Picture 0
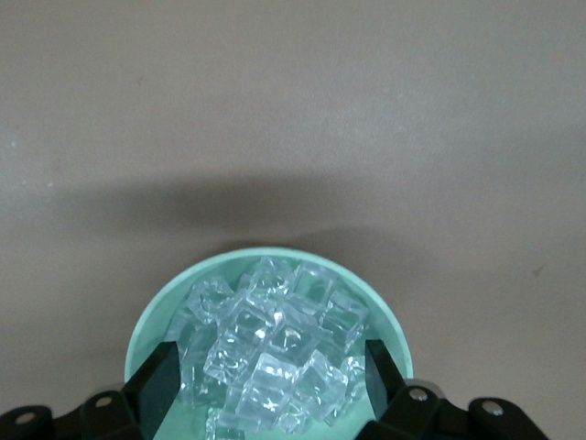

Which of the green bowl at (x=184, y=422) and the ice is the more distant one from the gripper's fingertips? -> the green bowl
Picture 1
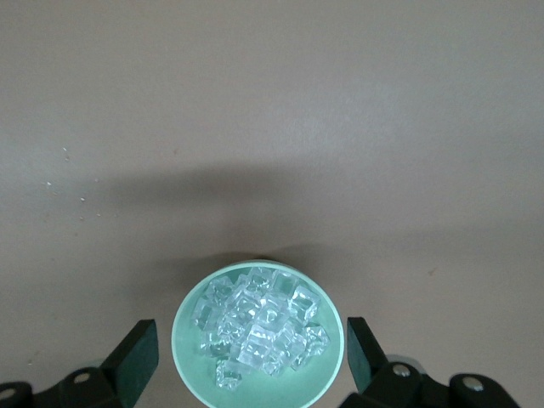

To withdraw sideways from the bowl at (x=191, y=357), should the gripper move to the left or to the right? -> right
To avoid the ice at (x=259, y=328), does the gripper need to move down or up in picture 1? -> up
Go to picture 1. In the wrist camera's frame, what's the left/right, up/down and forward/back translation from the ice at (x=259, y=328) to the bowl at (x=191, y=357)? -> left 56 millimetres, down 21 millimetres, back 8 millimetres
